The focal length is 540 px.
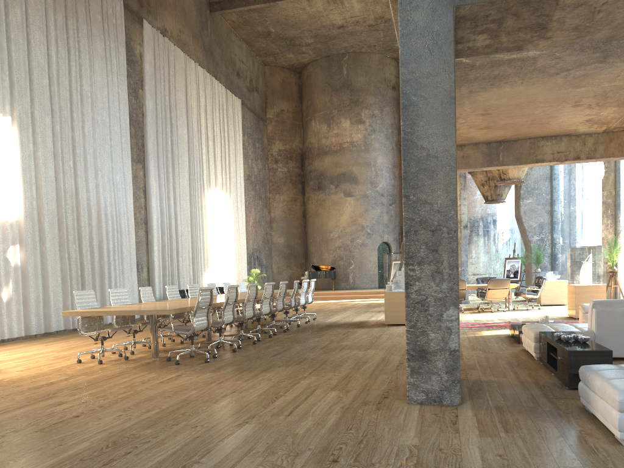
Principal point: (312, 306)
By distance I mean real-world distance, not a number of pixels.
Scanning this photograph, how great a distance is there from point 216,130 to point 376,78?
9.49 m

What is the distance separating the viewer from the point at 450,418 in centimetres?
413

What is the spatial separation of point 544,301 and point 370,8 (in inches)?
537

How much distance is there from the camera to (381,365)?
6585mm

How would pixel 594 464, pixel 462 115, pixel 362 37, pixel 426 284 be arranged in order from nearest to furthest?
pixel 594 464, pixel 426 284, pixel 462 115, pixel 362 37

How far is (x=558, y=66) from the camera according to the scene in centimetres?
728

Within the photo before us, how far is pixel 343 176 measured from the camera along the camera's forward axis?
84.5ft

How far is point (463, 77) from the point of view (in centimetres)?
756

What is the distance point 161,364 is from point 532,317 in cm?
871

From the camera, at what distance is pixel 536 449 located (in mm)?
3362

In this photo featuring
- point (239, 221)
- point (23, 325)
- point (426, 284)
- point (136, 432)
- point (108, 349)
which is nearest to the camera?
point (136, 432)

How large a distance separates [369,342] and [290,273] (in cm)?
1906

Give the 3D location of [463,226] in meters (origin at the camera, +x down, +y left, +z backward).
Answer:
(-2.61, -4.98, -17.62)

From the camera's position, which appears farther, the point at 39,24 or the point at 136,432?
the point at 39,24

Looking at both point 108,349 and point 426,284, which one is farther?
point 108,349

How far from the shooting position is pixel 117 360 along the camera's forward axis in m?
7.73

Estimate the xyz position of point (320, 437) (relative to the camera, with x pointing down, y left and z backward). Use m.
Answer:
(0.92, -0.06, -3.76)

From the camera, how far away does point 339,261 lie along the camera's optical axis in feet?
85.6

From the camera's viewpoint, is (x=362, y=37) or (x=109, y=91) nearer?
(x=109, y=91)

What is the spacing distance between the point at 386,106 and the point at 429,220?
920 inches

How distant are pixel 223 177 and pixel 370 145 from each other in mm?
8341

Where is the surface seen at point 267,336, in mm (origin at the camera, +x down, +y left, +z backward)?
(571, 846, -10113)

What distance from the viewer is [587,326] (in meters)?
6.78
